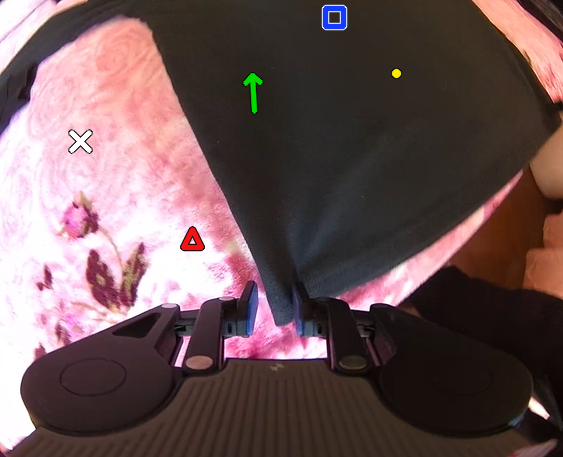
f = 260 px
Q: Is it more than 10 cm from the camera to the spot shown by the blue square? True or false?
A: true
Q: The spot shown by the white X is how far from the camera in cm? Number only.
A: 20.8
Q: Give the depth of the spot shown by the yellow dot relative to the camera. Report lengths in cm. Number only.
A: 18.5
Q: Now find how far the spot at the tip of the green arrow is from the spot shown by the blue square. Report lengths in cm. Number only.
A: 11.1
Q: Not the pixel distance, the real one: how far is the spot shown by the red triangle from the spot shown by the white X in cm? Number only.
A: 17.9
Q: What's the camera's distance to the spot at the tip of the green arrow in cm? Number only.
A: 18.9
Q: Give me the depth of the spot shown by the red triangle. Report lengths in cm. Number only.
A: 18.6
